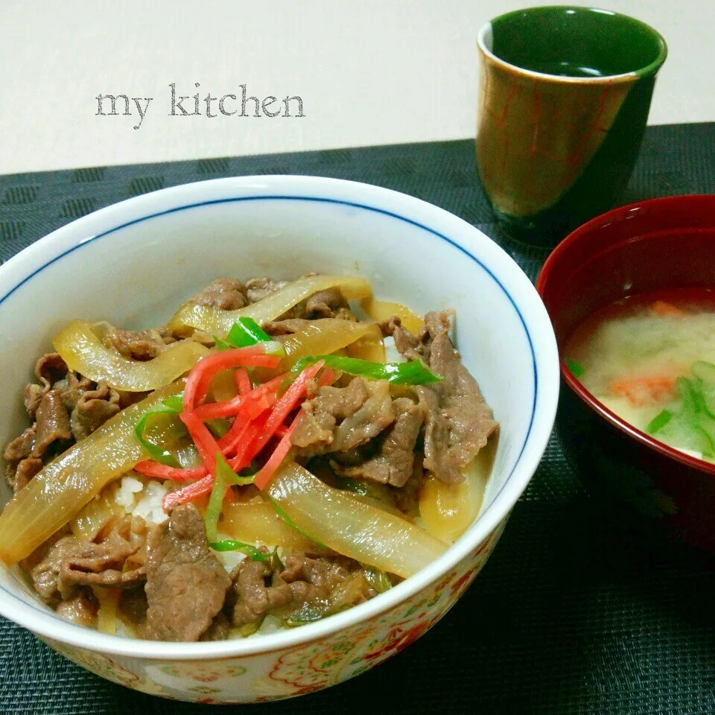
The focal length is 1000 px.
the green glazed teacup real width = 6cm
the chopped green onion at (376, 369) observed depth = 28cm
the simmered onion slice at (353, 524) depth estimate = 25cm
